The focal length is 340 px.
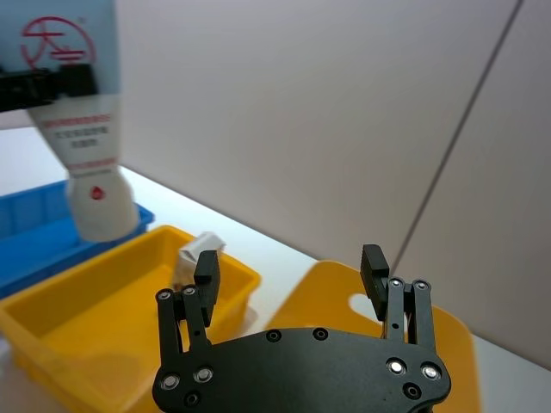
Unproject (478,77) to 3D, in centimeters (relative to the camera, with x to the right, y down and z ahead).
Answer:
(27.6, -17.5, 46.0)

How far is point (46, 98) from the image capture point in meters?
0.181

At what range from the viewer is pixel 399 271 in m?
0.615

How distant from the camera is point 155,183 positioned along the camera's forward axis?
0.770 m

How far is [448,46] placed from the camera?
0.461 metres

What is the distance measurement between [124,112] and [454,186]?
2.236ft

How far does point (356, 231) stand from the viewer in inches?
24.47

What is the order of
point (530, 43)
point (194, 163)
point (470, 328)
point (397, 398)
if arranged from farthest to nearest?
point (194, 163) > point (470, 328) > point (530, 43) > point (397, 398)

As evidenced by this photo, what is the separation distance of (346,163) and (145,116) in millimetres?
447

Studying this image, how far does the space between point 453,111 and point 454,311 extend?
0.347 m

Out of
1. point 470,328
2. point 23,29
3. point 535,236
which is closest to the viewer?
point 23,29

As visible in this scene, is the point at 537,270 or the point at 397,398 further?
the point at 537,270

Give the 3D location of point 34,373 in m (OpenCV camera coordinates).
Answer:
(-0.240, 0.167, 0.332)

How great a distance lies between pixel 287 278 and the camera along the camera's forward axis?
592 mm

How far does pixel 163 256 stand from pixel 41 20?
1.294ft

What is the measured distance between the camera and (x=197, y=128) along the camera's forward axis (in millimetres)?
688

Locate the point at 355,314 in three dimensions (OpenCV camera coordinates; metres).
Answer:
(0.107, 0.149, 0.461)

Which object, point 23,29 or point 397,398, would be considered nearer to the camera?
point 397,398

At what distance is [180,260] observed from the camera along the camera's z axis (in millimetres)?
406

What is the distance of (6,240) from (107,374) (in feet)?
0.941

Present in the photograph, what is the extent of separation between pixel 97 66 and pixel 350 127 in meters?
0.435

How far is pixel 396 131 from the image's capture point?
0.531 metres

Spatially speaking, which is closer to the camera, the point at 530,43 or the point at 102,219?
the point at 102,219
